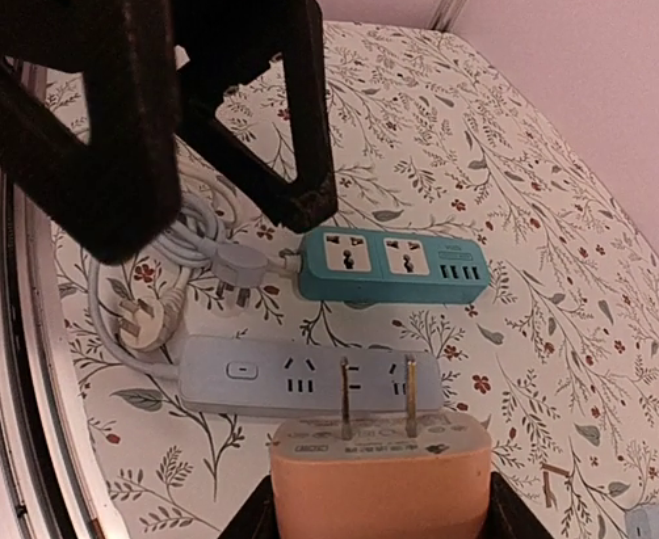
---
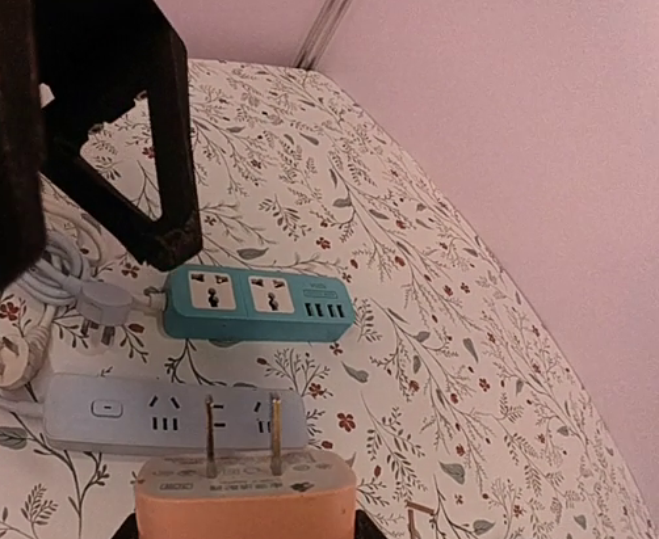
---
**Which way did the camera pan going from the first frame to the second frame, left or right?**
right

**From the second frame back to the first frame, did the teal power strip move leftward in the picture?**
no

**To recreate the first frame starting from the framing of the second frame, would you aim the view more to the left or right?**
left

